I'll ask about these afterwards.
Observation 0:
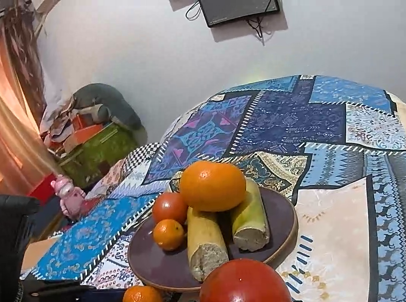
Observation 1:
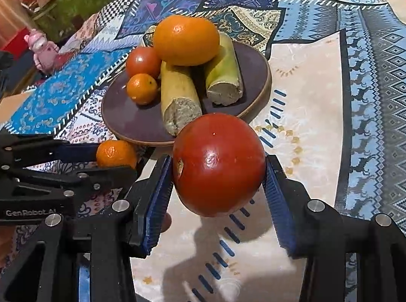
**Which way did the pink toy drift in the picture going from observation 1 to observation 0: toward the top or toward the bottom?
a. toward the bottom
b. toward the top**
a. toward the bottom

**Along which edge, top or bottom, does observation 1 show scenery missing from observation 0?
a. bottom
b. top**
a. bottom

